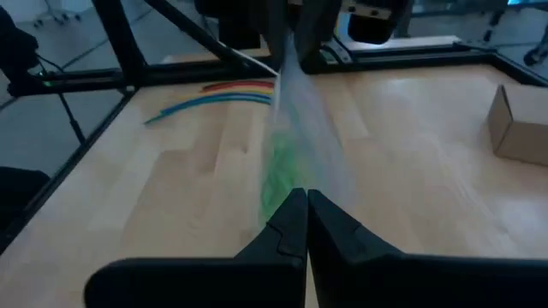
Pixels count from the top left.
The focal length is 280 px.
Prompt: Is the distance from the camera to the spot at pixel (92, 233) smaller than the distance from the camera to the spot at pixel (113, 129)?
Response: yep

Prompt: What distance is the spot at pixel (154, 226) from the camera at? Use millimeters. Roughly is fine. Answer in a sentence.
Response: It's 297 millimetres away.

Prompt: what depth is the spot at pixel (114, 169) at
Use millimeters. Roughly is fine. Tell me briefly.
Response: Roughly 375 millimetres.

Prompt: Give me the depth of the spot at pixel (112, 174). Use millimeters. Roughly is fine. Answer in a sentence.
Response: I'd say 369 millimetres.

